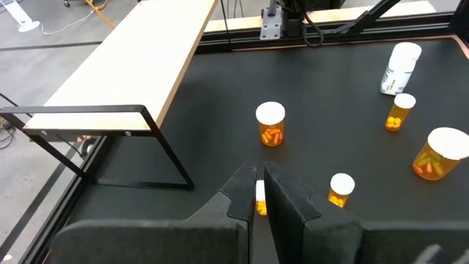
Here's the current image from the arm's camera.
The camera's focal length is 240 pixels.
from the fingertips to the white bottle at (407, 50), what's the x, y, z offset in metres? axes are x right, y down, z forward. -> (0.275, -0.158, 0.281)
